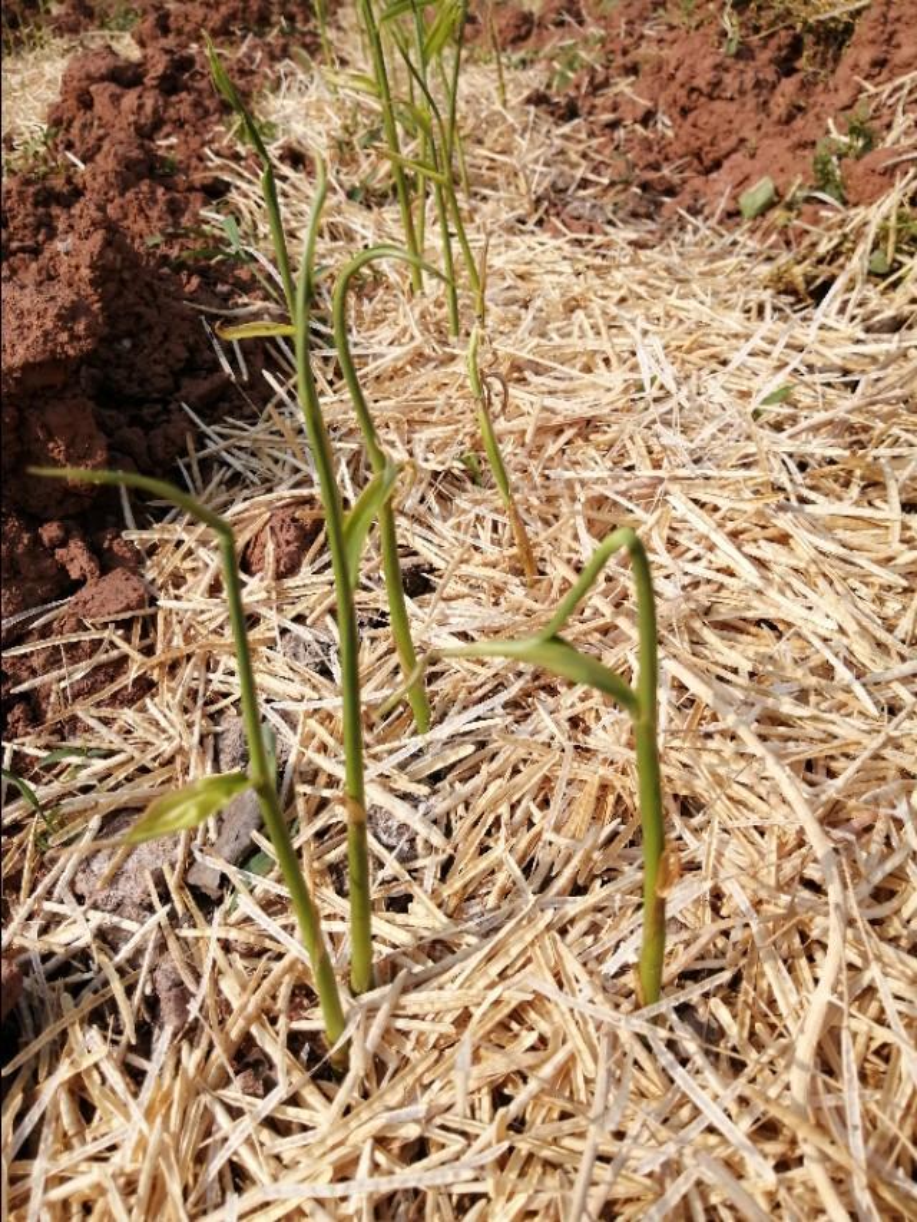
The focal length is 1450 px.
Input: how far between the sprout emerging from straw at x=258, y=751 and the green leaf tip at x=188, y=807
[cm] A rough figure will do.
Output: 3 cm
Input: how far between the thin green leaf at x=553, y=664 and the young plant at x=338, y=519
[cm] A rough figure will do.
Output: 9 cm
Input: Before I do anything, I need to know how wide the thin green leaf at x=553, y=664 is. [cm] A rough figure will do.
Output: 1 cm
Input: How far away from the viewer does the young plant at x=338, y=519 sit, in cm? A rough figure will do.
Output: 46 cm
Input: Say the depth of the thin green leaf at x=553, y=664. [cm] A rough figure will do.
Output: 41 cm
